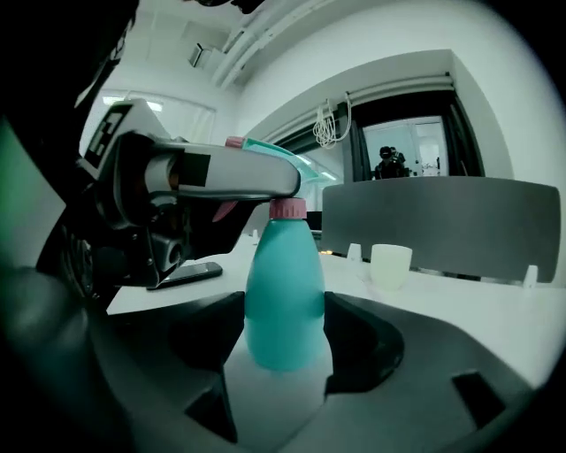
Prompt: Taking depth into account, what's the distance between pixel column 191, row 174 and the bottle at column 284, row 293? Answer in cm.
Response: About 8.6 cm.

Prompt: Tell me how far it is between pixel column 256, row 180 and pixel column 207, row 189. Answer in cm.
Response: About 2.8 cm.

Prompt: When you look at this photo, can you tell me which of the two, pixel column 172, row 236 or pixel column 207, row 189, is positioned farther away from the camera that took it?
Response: Pixel column 172, row 236.

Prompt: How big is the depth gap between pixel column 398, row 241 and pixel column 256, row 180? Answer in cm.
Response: About 22.2 cm.

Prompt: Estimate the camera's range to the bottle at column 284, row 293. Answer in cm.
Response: About 7.6 cm.

